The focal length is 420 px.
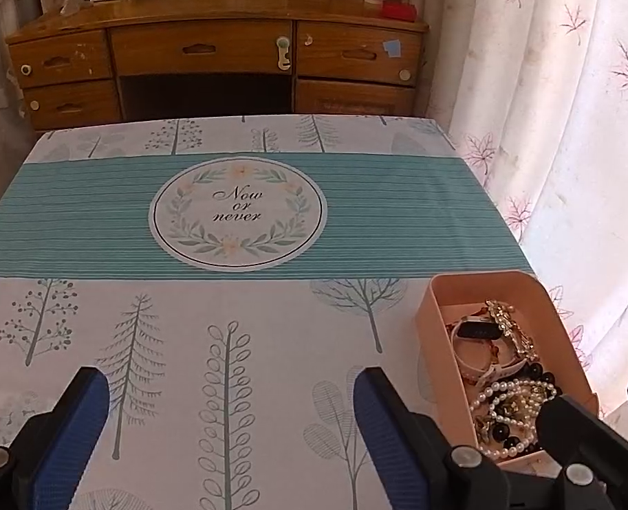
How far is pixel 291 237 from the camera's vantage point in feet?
1.472

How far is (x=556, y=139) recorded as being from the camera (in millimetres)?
585

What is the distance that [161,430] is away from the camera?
285mm

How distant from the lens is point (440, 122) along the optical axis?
940 mm

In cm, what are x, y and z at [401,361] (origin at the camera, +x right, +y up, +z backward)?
(7.8, -9.0, -35.4)

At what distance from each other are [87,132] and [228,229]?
33.9cm

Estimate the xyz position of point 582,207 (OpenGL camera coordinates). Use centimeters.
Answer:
(35.8, 6.0, -47.2)

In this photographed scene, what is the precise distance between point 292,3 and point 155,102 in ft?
1.588

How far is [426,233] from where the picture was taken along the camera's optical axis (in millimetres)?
474

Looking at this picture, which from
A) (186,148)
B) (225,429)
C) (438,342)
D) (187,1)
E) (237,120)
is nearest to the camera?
(225,429)

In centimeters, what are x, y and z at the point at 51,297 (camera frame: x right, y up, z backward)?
(-25.5, -4.3, -35.7)

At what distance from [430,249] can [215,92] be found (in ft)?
2.828

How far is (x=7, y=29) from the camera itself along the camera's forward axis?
0.937m

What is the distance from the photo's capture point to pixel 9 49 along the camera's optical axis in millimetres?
887

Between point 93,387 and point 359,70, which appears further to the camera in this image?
point 359,70

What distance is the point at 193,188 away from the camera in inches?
19.54

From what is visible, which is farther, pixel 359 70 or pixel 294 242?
pixel 359 70

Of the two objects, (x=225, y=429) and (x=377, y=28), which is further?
(x=377, y=28)

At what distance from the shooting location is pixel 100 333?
338mm

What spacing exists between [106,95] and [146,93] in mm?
122

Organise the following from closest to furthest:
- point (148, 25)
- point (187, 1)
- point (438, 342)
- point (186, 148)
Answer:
point (438, 342) < point (186, 148) < point (148, 25) < point (187, 1)

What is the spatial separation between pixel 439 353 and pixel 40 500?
12.37 inches

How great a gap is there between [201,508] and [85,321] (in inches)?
8.01
